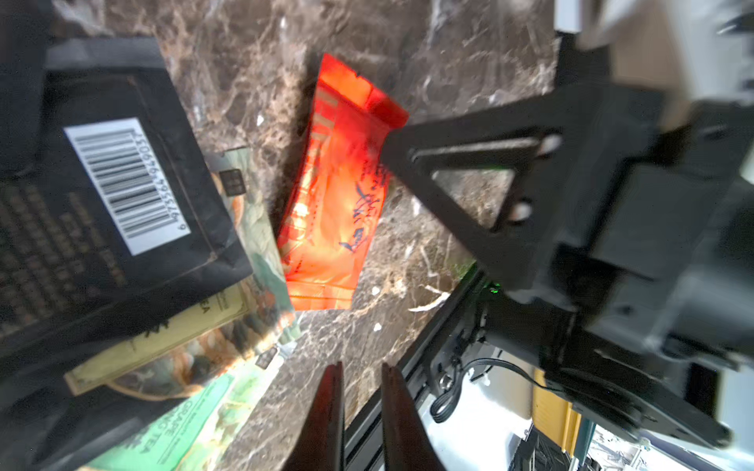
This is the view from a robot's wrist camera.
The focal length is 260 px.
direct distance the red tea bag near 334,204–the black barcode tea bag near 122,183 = 7 centimetres
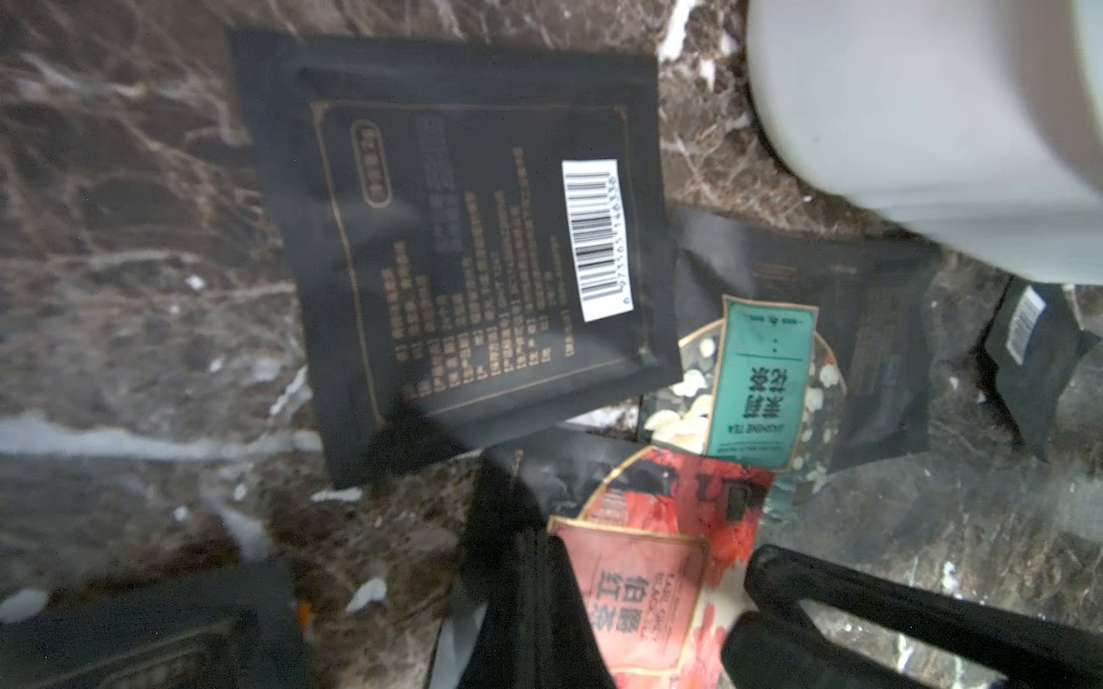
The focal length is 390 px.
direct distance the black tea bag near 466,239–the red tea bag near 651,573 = 9 centimetres
